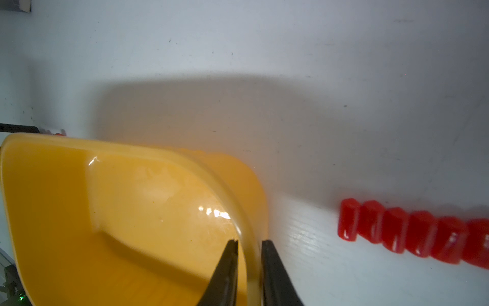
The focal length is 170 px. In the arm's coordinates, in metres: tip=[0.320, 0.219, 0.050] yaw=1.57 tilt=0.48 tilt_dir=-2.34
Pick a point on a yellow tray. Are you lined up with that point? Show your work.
Yellow tray: pixel (124, 219)
Spot straight below the gripper: (264, 215)
Gap right in the picture ≈ -0.158 m
Gap up in the picture ≈ -0.033 m
Picture right, in the arm's axes = (cos(yaw), sin(yaw)) = (cos(1.57), sin(1.57)) = (0.001, 1.000)
Picture up, in the arm's axes = (-sin(yaw), cos(yaw)) = (-1.000, 0.001)
Move = gap right × picture right + gap up × picture up = -0.158 × (0.001, 1.000) + (-0.033) × (-1.000, 0.001) = (0.033, -0.158) m
Goal = tip + move = (0.320, 0.219) + (0.033, -0.158) = (0.353, 0.061) m
Distance to move = √(0.033² + (-0.158)²) = 0.161 m
Lined up (within 0.02 m)? 0.161 ≥ 0.02, so no
